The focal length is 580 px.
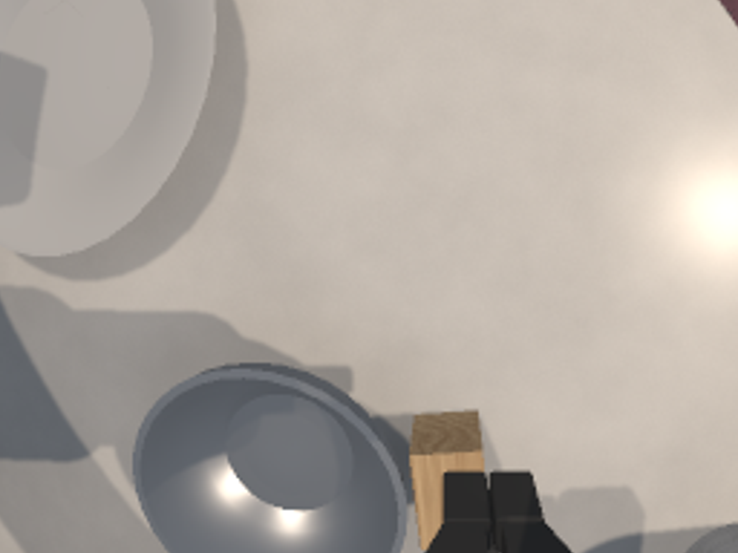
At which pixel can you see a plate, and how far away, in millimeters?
(70, 67), 199 millimeters

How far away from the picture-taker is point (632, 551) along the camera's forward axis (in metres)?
0.211

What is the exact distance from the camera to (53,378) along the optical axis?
0.230m

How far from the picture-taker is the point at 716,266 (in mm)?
185

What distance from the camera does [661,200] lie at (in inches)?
7.24

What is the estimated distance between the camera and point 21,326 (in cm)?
22.8

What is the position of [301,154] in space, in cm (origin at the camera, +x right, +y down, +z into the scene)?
(-2.4, -4.2, 19.8)

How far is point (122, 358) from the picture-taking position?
0.731 feet

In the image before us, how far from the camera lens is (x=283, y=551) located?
21.2 centimetres

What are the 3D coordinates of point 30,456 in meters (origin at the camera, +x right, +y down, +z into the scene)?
(-0.169, 0.083, 0.242)

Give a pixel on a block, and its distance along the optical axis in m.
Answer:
[439, 453], 0.177 m

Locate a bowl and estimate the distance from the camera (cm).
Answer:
(272, 488), 22.0 cm

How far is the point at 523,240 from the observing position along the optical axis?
19.3 cm
